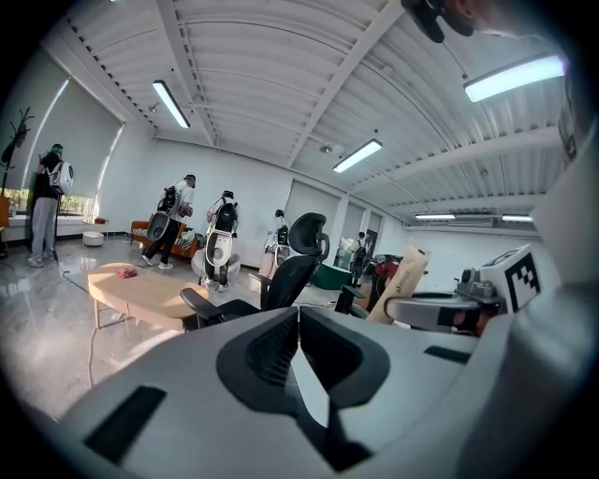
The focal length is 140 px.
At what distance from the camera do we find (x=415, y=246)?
0.495ft

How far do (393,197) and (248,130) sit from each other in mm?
4126

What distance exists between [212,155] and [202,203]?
121.5 cm

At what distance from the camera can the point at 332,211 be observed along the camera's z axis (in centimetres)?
403.3

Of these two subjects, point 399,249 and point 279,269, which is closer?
point 279,269

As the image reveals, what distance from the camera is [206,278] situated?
6.856 feet

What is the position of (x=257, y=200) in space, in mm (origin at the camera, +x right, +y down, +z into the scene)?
(-1013, -939, 3302)

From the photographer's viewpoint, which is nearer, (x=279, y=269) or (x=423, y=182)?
(x=279, y=269)

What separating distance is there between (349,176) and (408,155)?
156.0cm

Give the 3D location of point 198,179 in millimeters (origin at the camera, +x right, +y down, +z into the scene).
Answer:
(-2410, -1442, 2822)

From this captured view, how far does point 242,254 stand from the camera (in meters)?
3.29

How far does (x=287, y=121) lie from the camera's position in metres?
1.91

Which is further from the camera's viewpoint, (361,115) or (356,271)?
(356,271)

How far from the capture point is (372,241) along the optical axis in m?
4.50

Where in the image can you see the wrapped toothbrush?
(407, 280)

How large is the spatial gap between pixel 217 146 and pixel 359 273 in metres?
5.07

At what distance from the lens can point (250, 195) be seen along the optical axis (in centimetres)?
323.4

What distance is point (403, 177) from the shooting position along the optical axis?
2.27 m
